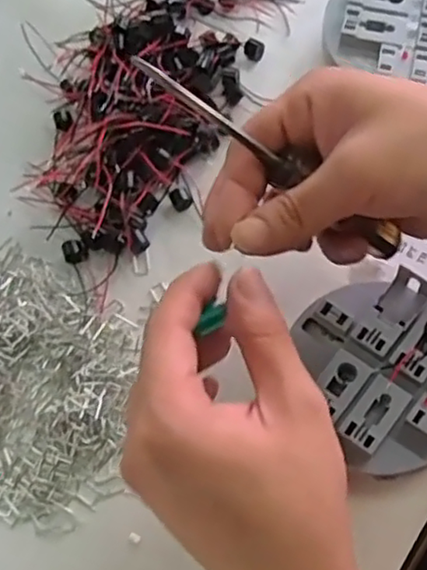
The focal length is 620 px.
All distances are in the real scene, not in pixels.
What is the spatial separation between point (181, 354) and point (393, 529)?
149 mm

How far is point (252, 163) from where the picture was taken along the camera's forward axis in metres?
0.28

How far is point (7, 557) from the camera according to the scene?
12.81 inches

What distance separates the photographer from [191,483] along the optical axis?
0.22 m

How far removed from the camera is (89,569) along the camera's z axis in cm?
31.6

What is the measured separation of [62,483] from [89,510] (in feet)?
0.07

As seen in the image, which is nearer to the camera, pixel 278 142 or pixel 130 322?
pixel 278 142

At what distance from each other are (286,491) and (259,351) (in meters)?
0.06

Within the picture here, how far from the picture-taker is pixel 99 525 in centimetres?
32.3

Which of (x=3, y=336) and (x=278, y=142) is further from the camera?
(x=3, y=336)

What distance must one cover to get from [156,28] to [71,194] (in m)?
0.12

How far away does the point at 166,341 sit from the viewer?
0.24m

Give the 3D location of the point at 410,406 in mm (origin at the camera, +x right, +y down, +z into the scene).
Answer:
(100, 62, 302)

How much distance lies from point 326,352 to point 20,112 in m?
0.25

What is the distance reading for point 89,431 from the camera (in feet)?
1.11

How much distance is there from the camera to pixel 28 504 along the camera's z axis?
1.088 feet

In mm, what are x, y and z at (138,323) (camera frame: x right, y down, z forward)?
(-42, 24, 366)

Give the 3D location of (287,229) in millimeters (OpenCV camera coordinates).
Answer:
(32, -23, 263)

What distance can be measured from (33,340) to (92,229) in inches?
2.91

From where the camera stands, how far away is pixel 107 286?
1.235 ft
